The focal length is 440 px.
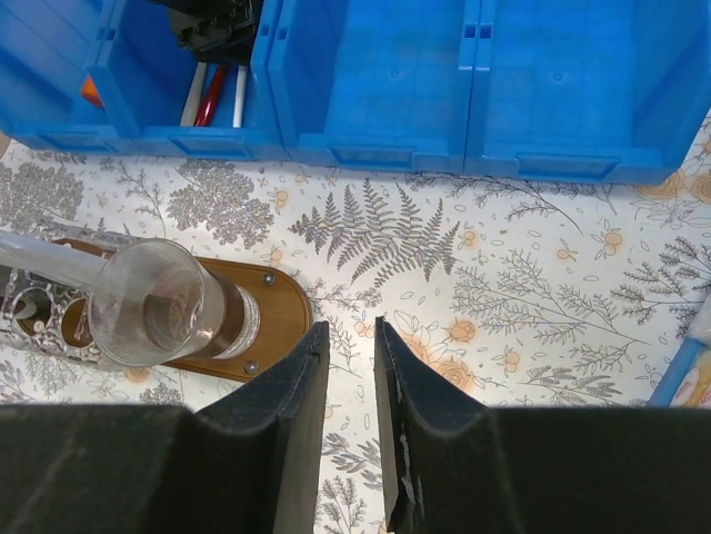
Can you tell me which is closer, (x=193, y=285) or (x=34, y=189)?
(x=193, y=285)

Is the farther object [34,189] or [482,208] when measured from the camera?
[34,189]

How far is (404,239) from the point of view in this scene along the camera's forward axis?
0.394 metres

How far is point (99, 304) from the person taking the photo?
0.936 ft

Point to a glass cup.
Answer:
(144, 300)

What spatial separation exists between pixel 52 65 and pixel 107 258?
317 millimetres

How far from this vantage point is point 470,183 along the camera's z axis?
1.295 feet

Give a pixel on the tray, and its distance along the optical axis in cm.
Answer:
[283, 318], 37.0 cm

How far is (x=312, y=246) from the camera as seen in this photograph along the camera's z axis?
40.9 centimetres

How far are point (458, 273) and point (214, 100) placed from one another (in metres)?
0.305

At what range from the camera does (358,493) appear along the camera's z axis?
352 millimetres

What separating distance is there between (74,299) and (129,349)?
0.254 feet

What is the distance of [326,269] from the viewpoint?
1.317ft

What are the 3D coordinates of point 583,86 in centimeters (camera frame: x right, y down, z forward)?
(20.7, -16.8, 39.2)

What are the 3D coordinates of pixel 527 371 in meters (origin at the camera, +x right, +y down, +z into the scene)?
(0.138, 0.080, 0.350)

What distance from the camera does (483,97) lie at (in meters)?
0.307

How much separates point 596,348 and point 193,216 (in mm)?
386

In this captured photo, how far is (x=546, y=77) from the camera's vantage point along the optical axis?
40.1 centimetres

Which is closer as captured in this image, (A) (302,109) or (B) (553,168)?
(B) (553,168)
